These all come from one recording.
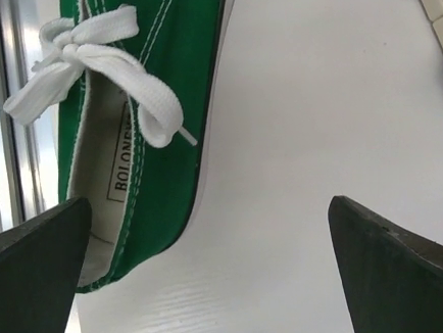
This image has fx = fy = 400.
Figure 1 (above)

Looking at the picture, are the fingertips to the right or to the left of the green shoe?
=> right
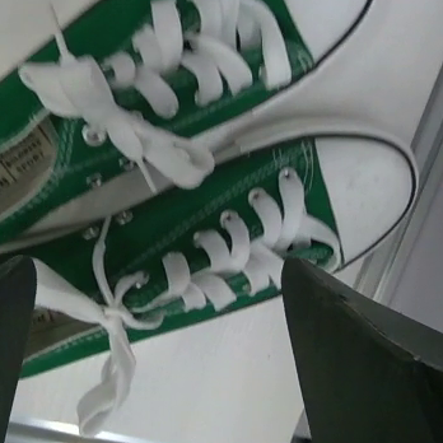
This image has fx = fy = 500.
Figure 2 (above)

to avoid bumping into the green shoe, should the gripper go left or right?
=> right
